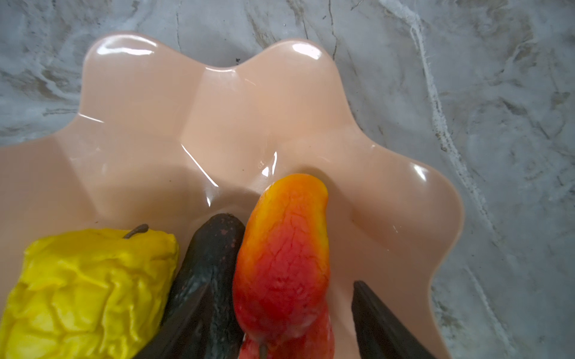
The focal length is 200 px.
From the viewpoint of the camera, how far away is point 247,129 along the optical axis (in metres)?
0.129

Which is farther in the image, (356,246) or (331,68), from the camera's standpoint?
(356,246)

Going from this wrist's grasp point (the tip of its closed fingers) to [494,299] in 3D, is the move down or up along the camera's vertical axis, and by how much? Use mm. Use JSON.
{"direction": "down", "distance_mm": 39}

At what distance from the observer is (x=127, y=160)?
0.410ft

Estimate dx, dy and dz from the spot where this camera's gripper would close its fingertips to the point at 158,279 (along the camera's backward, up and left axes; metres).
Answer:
(-0.002, 0.005, 0.059)

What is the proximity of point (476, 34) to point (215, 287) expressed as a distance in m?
0.280

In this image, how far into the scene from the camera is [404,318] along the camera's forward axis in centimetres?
10.9

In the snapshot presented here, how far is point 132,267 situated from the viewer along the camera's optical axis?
0.289ft

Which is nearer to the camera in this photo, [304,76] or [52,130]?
[304,76]

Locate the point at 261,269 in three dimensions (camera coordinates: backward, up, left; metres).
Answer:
(-0.084, -0.036, 0.009)

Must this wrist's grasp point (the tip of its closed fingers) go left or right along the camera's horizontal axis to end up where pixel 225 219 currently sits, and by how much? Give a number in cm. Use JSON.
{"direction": "left", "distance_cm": 3.4}

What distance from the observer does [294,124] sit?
121mm

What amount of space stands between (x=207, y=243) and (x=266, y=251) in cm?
4.5

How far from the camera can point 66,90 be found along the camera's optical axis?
0.537ft

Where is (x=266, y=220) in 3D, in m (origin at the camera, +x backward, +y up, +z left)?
(-0.096, -0.019, 0.008)

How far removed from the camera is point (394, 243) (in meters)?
0.115

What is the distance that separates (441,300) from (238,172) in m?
0.181

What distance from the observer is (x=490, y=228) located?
162 mm

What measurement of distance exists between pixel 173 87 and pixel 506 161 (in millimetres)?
256

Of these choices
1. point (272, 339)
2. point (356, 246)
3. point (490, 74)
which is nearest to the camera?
point (272, 339)

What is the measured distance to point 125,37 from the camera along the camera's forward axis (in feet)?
0.318

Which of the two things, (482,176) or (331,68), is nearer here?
(331,68)

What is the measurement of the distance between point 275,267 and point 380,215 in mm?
71

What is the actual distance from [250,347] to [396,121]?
0.589 ft

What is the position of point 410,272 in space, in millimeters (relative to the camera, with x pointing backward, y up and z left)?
(-109, -48, -69)

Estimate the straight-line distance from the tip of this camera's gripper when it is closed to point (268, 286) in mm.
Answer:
16

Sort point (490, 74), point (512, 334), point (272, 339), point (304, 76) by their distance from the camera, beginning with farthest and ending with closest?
point (490, 74), point (512, 334), point (304, 76), point (272, 339)
